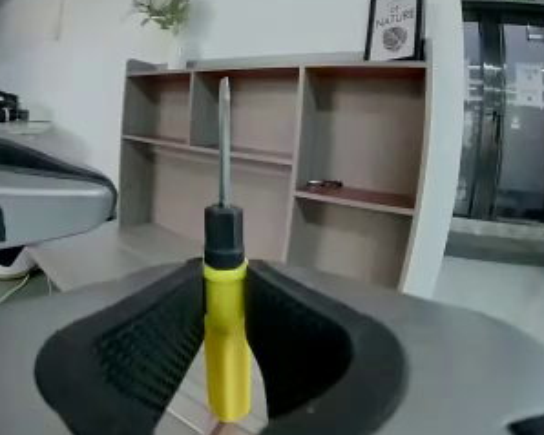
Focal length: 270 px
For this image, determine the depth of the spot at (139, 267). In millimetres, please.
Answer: 741 mm from the camera.
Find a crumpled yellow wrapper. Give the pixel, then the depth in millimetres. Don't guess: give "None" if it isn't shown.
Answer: None
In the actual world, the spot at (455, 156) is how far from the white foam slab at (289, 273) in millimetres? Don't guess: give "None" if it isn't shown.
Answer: None
